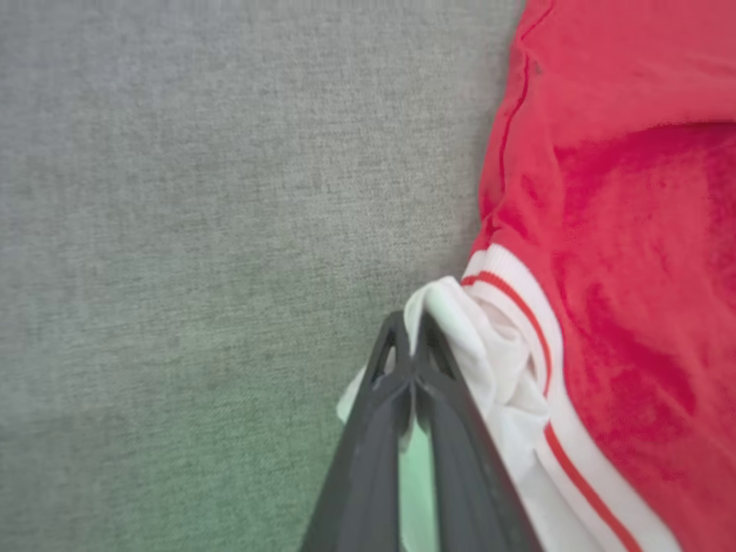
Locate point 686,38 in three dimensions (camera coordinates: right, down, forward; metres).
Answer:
(0.134, -0.101, 0.137)

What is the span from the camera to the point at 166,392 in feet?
0.36

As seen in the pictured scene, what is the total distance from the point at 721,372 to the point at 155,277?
0.18m

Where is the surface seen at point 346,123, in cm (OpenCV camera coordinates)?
(-0.7, -5.1, 12.7)

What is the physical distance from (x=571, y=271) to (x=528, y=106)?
0.186 feet

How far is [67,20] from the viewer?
0.13 meters

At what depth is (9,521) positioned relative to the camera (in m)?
0.10

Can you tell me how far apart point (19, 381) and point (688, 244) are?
211 millimetres

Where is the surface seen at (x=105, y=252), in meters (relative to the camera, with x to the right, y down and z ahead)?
(-0.075, -0.007, 0.115)

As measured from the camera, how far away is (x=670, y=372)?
0.11m

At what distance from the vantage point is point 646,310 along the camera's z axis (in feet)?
0.37

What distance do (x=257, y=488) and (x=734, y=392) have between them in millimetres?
153

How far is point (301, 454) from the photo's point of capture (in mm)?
110

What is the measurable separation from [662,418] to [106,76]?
0.689 ft

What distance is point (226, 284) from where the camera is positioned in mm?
115

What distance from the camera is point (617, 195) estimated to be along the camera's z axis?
4.75 inches

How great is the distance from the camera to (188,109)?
12.6 centimetres

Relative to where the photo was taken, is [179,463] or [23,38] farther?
[23,38]

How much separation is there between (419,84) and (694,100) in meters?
0.10
